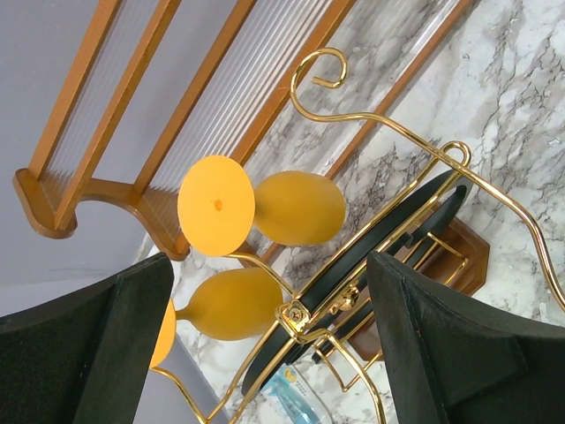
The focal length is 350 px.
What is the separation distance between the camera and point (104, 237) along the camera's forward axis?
0.681 m

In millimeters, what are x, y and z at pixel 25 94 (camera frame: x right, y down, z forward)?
(-335, -156, 439)

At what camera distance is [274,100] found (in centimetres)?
37.7

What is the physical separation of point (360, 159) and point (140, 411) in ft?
1.716

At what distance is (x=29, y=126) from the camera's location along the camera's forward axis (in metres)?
0.465

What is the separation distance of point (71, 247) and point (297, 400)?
1.605 feet

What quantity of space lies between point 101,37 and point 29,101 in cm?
19.3

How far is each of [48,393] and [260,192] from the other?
0.839 feet

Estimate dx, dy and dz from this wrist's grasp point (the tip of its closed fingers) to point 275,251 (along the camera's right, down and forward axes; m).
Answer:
(-0.008, 0.036, 0.393)

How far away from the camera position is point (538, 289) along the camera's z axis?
37.1 cm

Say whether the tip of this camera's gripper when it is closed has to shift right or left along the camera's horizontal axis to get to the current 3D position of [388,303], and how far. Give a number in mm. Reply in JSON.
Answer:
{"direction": "right", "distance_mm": 43}

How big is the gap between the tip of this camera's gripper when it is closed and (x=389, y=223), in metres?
0.083

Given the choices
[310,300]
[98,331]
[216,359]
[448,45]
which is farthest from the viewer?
[216,359]

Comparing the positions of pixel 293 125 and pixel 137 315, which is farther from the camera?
pixel 293 125

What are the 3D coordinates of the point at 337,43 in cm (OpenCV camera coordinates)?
(7.8, -26.0, 51.7)

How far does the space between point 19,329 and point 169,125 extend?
0.441 metres

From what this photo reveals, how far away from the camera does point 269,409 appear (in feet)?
1.785

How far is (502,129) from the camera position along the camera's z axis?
397 mm

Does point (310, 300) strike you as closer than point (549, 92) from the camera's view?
Yes

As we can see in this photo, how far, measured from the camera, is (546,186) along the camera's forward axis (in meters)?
0.372

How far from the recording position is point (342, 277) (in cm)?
19.2

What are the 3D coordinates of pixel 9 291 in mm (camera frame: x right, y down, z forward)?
(-478, 129, 592)

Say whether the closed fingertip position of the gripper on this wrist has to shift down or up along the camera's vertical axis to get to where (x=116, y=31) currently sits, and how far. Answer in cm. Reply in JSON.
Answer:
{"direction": "up", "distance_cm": 19.8}

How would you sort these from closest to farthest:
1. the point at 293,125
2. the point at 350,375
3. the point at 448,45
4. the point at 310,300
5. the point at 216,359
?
the point at 310,300
the point at 448,45
the point at 350,375
the point at 293,125
the point at 216,359

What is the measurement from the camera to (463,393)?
0.235 feet

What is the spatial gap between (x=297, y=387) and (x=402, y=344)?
0.464 metres

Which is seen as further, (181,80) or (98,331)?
(181,80)
